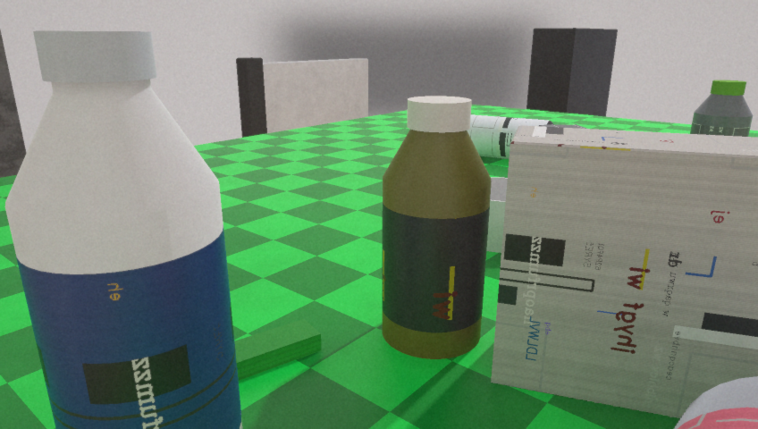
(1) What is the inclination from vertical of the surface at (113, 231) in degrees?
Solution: 0 deg
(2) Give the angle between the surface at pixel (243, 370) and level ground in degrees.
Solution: 90 deg
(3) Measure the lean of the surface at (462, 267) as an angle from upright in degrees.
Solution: 0 deg
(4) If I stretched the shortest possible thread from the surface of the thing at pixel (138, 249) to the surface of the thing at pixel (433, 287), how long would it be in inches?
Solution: 3.5 inches
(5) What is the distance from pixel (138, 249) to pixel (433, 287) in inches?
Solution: 5.6 inches
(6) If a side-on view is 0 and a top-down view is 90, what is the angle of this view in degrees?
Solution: 19 deg
